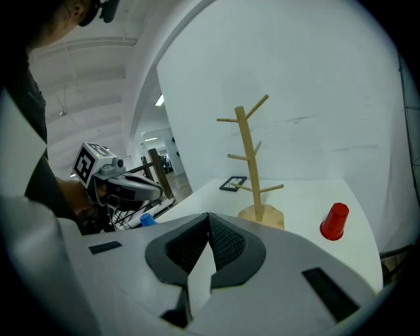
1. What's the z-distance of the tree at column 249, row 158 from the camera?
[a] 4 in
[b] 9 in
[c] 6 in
[b] 9 in
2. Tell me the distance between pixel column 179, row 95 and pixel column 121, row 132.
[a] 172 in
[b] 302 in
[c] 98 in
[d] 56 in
[a] 172 in
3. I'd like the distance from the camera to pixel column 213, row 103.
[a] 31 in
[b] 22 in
[b] 22 in
